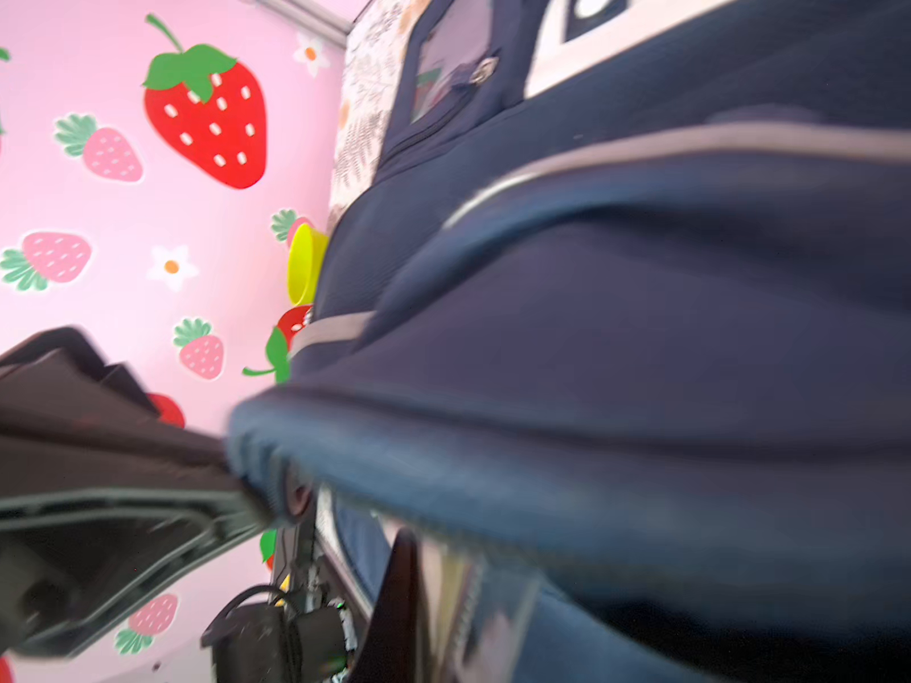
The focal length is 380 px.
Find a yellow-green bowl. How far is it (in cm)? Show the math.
Position in the image: (308, 243)
Edge pixels: (294, 305), (313, 228)
Span in the image = sqrt((313 - 294)^2 + (305 - 228)^2) = 79 px
Actual span ≈ 11.8 cm
Distance from the camera = focal length * actual span / span in the image = 380 * 11.8 / 79 = 56.8 cm
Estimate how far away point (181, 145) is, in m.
0.569
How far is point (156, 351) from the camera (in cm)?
58.0
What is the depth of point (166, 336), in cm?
58.5
